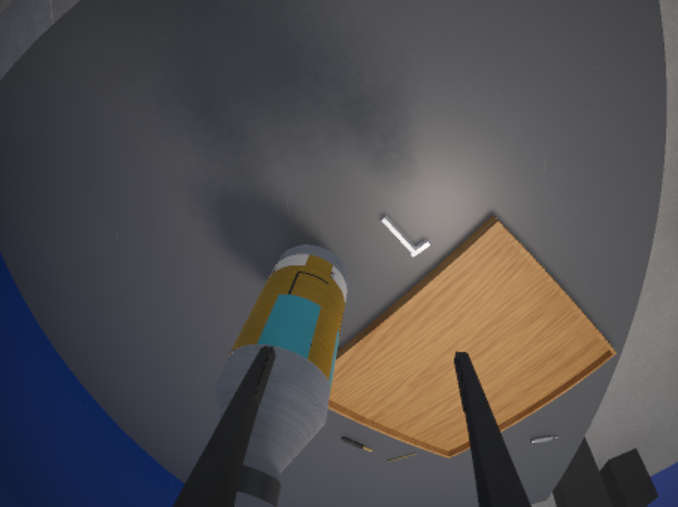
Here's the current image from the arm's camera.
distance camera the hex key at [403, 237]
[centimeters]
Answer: 24 centimeters
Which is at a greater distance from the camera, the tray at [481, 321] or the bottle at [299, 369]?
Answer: The tray
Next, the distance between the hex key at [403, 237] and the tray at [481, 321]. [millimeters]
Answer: 112 millimeters
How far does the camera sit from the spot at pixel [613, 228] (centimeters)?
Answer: 22 centimeters
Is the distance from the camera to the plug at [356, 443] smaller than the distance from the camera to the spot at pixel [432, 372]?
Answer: No
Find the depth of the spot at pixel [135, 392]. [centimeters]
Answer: 44 centimeters
